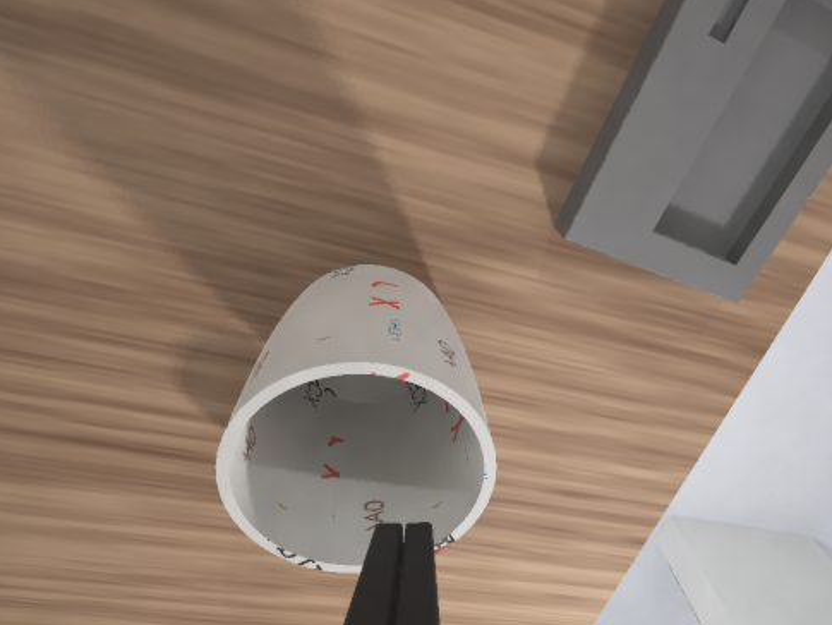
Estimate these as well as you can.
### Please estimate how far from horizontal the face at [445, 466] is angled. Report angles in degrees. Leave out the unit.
88

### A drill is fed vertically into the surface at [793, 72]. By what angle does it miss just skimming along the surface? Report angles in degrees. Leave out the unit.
90

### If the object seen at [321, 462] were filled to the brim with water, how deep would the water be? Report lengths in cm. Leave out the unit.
8.3

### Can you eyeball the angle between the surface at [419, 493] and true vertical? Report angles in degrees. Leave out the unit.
1

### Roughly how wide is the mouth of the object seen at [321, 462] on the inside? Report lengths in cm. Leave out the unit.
7.5

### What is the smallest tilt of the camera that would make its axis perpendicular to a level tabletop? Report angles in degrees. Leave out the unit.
26

